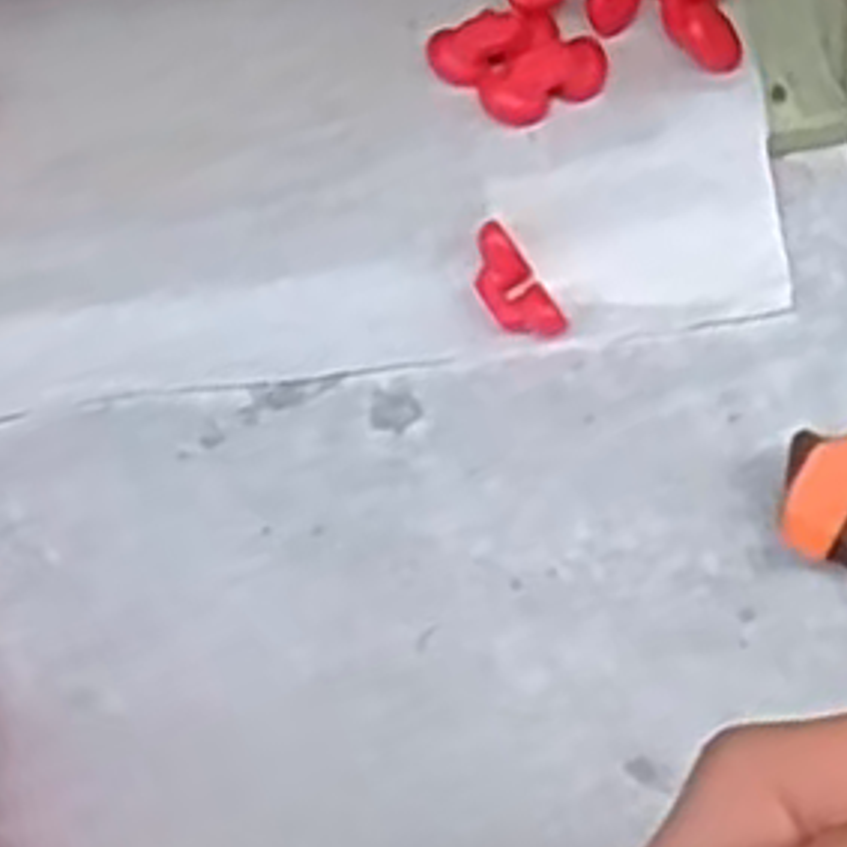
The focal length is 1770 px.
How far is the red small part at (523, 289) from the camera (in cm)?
42.2
